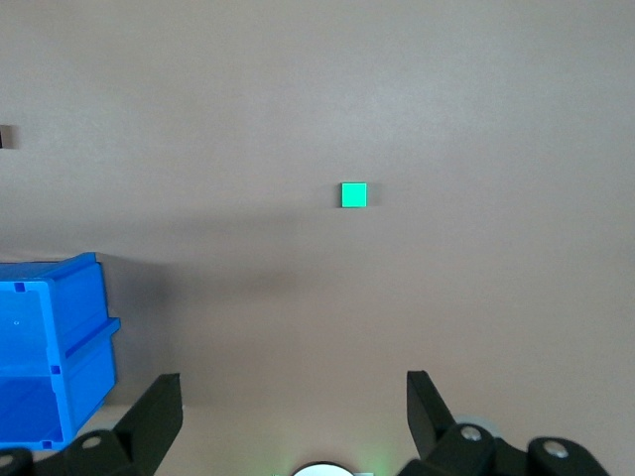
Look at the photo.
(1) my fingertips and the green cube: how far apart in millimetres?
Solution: 423 millimetres
